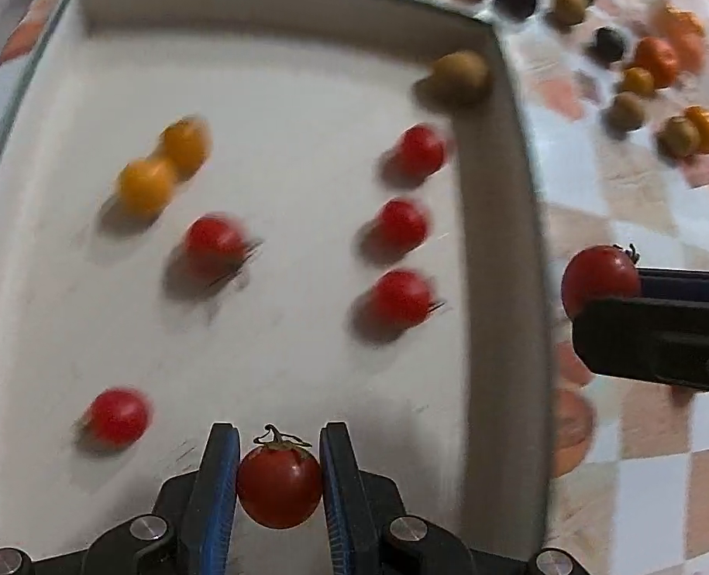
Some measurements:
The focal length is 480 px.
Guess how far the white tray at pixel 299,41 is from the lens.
Around 0.218 m
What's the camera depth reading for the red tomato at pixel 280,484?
Around 0.106 m
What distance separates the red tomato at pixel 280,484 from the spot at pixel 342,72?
Around 0.189 m
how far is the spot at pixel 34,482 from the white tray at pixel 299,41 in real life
Around 0.232 m
